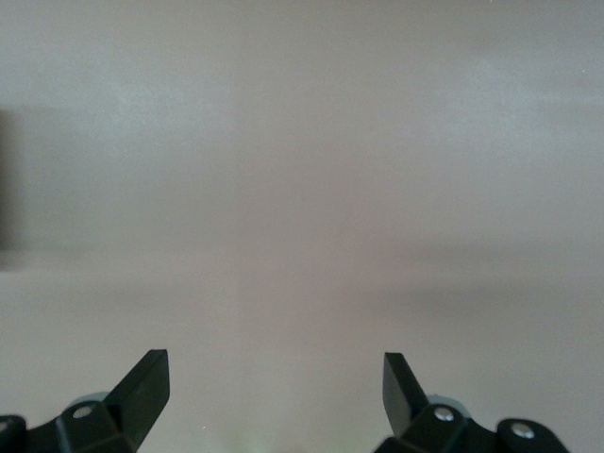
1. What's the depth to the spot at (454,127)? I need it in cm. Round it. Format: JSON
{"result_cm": 55}
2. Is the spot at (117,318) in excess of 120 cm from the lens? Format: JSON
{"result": false}
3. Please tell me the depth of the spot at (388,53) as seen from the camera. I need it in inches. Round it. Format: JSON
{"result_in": 21}
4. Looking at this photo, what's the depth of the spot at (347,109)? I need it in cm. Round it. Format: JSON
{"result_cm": 54}
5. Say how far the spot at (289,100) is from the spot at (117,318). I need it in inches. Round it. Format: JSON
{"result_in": 18}
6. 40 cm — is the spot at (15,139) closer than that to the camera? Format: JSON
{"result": false}
